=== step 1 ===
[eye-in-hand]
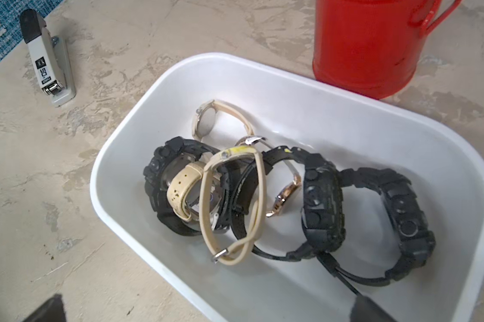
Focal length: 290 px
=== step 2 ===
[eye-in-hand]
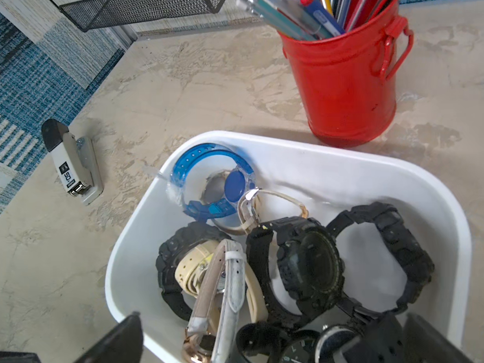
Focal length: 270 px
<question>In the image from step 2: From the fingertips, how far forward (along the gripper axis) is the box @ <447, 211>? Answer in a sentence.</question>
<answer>The remaining forward travel before the fingers are even with the box @ <447, 211> is 70mm.</answer>
